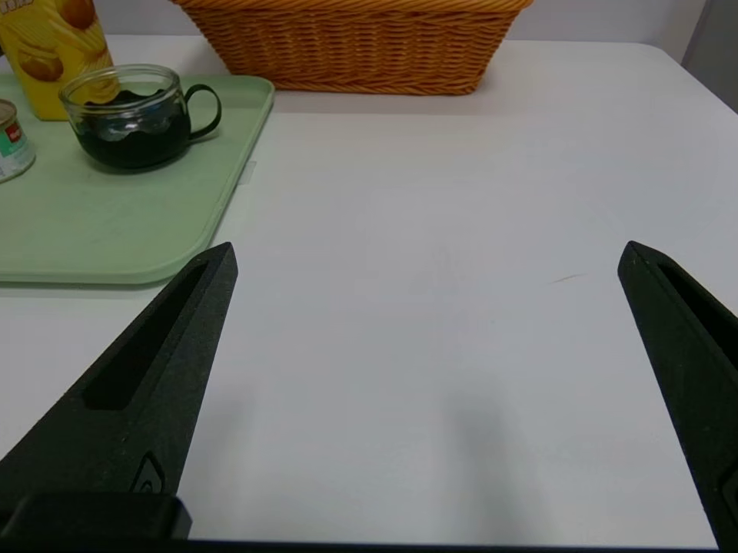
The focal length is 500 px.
Operator: From the camera's viewpoint, is the spot at (398, 221) closer in than the spot at (317, 437)? Reply YES or NO.
Robot: NO
Operator: Does this frame include the orange basket? Reply YES or NO.
Robot: YES
Operator: What's the camera's distance to the spot at (120, 107)? Reply in plain English.
Robot: It's about 30.9 cm away.
